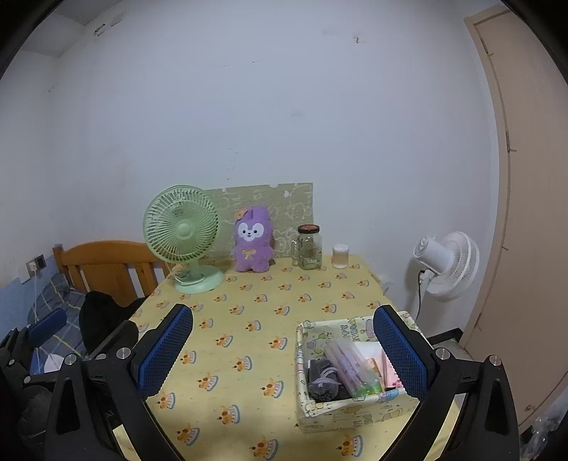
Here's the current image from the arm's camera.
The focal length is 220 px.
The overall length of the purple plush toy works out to 22.2 cm.
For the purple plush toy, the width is 12.0 cm.
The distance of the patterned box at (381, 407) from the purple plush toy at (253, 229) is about 62.2 cm.
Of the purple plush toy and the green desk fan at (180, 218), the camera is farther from the purple plush toy.
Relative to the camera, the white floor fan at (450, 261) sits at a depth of 63.5 cm.
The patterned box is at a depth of 19.0 cm.
